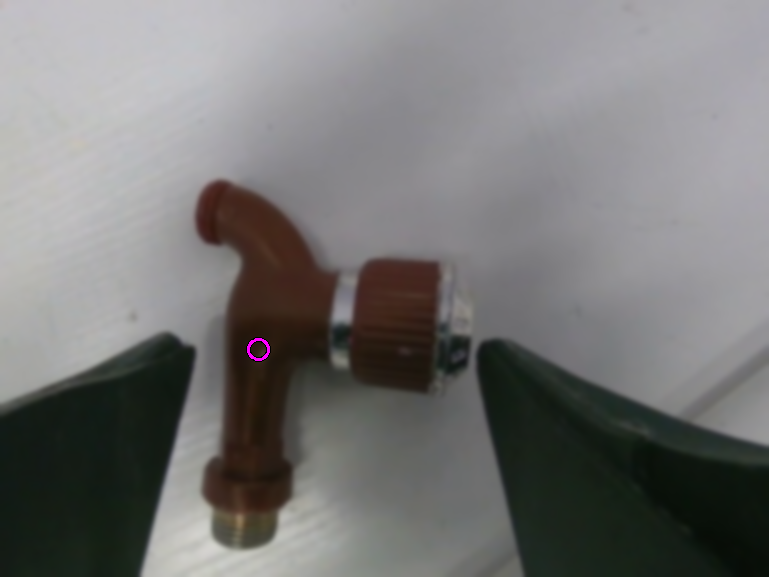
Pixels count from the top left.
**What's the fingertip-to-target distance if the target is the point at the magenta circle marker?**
22 millimeters.

